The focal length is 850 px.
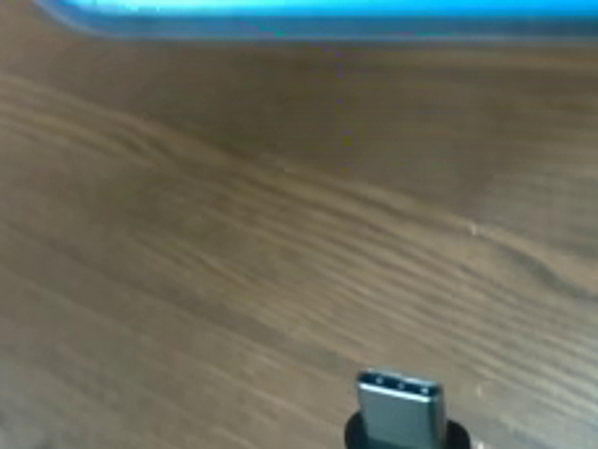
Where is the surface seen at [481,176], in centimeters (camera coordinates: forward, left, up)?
(34.7, -7.6, 2.0)

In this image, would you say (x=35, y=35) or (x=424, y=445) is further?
(x=35, y=35)

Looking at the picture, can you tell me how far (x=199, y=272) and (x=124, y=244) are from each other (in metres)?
0.048

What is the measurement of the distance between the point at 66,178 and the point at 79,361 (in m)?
0.095

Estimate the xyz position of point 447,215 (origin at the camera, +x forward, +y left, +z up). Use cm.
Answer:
(35.0, -6.3, 0.4)

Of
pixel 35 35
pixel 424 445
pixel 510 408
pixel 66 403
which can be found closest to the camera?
pixel 424 445

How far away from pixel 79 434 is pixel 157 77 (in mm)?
179

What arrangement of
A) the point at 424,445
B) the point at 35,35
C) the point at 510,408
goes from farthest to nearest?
the point at 35,35
the point at 510,408
the point at 424,445

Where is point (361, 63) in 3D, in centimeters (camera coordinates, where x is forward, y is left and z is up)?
(38.8, -3.0, 7.1)

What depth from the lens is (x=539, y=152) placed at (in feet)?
1.105

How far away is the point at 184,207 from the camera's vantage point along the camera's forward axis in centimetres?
41.9

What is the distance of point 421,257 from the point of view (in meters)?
0.352

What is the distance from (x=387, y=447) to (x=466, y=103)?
11.38 inches

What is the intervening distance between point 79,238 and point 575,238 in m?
0.249

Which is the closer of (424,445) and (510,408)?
(424,445)

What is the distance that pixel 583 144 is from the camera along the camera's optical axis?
32.8 cm

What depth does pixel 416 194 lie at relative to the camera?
1.182 feet

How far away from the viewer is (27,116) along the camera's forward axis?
48.4 centimetres

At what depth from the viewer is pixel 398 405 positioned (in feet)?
0.276

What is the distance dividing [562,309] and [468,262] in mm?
44

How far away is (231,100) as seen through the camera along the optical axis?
42.0cm

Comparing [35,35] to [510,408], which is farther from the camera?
[35,35]

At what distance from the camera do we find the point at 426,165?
36.0 centimetres
